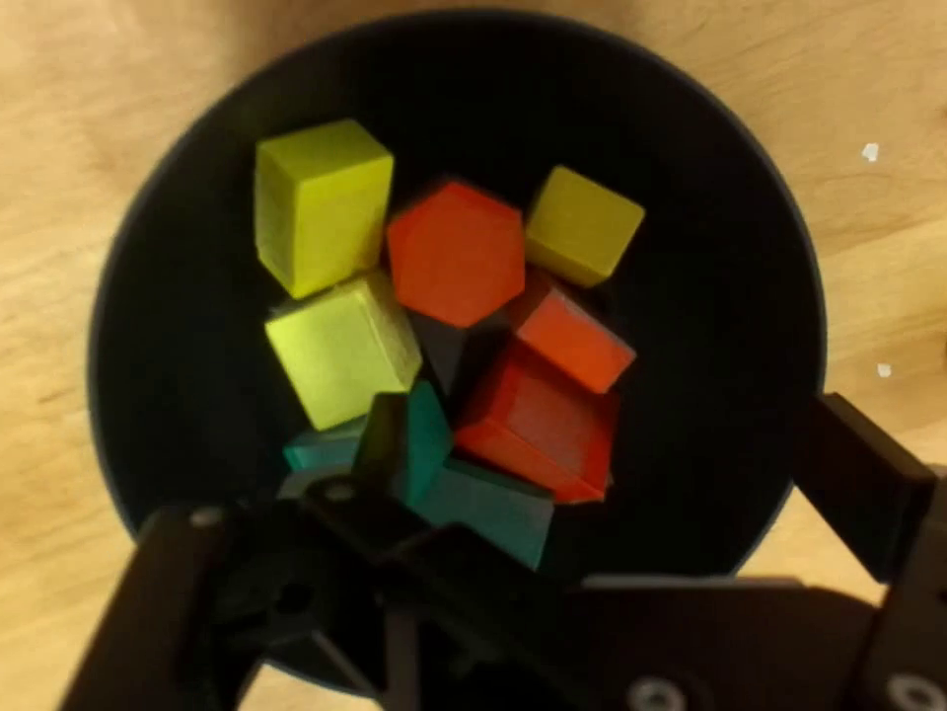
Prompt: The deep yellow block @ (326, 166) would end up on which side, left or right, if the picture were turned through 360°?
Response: left

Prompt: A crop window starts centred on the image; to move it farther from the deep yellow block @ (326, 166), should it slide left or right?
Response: right

